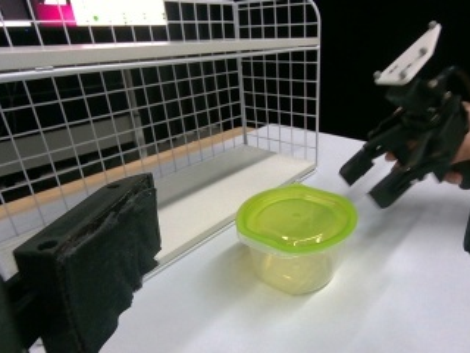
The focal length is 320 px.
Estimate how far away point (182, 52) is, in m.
0.27
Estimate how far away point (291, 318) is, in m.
0.26
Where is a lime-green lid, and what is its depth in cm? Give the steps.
Pixel: (297, 227)
Endpoints: (243, 204), (348, 234)
Size in pixels = sqrt((348 - 243)^2 + (234 - 204)^2) = 109 px
Physical size: about 10.0 cm
Depth = focal length * physical size / size in pixels = 320 * 10.0 / 109 = 29.4 cm
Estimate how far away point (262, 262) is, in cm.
27.2
